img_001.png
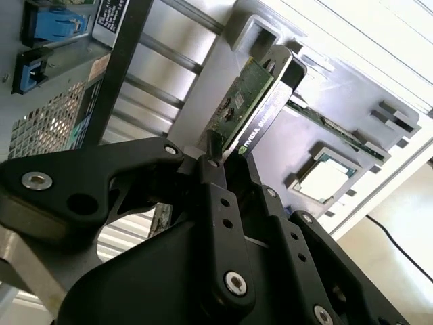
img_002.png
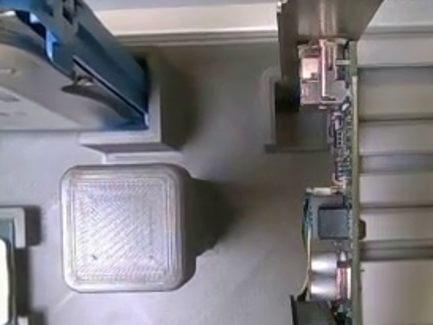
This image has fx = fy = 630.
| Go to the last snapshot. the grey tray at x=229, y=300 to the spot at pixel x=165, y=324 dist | 3.1 cm |
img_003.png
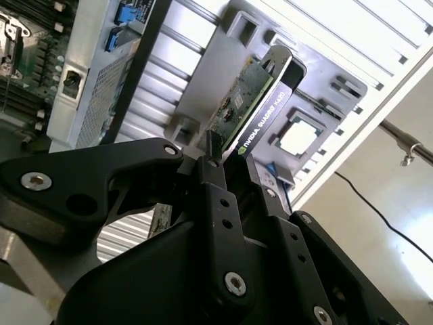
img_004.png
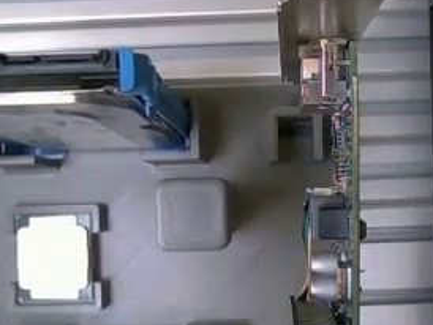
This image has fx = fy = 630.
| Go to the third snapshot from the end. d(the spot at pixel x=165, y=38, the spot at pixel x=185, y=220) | 16.5 cm |
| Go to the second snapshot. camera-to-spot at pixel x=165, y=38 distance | 29.4 cm |
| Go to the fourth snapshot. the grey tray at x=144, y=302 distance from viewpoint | 38.8 cm |
